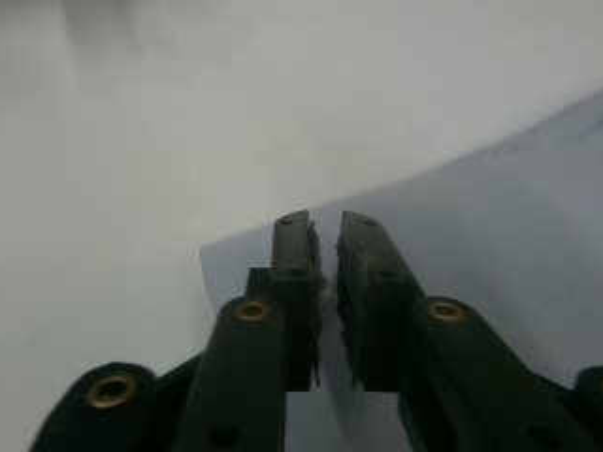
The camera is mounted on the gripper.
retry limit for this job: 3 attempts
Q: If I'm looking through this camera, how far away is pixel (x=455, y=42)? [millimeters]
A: 244 mm.
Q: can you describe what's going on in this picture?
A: a dark two-fingered gripper with brass-coloured fittings is reaching in from the bottom of the view. its fingertips are over a pale bluish-grey piece of fabric lying on a plain white surface. the image is a bit dim and blurry.
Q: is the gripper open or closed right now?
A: nearly closed, with a narrow gap
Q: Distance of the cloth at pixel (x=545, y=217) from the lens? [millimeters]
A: 175 mm.
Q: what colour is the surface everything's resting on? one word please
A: white
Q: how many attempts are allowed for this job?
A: the limit is 3 attempts.
